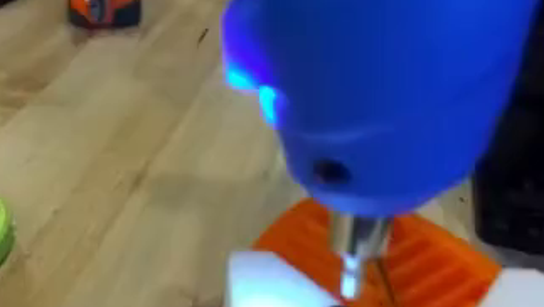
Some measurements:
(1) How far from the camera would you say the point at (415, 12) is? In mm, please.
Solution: 87mm
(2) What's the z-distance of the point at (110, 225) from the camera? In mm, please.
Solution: 413mm
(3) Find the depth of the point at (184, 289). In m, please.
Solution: 0.374m
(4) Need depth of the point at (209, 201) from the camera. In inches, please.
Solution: 17.6in
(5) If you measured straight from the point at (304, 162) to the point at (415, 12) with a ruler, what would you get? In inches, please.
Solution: 1.2in
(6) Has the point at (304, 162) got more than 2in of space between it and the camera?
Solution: yep
